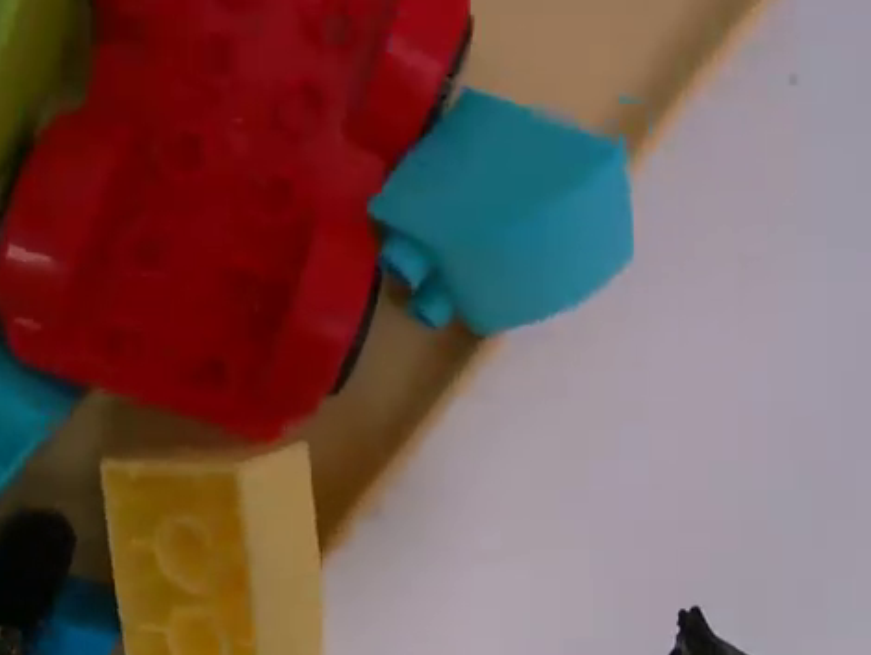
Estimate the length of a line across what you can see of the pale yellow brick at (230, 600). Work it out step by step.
Real span ≈ 3.6 cm
Opposite edges: (118, 609), (322, 593)
Apparent span = √((322 - 118)² + (609 - 593)²) = 205 px
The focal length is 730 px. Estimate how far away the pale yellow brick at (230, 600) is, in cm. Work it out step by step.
Depth = focal length × real span / apparent span = 730 × 3.6 / 205 = 12.8 cm
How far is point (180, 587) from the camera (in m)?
0.12
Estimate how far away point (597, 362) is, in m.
0.16
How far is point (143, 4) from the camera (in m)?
0.11
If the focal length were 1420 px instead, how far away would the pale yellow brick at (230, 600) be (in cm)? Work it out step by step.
Depth = focal length × real span / apparent span = 1420 × 3.6 / 205 = 24.9 cm
